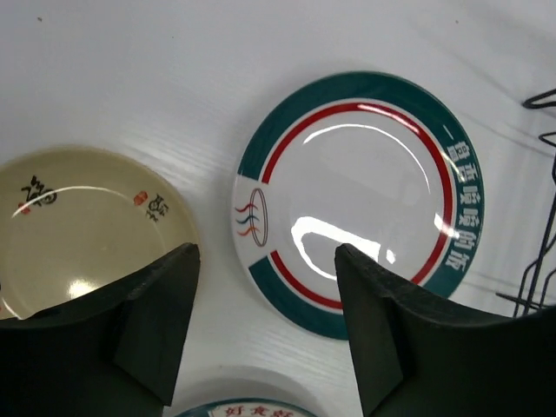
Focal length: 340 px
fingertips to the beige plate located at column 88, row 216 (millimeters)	145
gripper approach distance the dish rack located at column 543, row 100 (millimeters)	187
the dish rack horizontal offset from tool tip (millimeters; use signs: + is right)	243
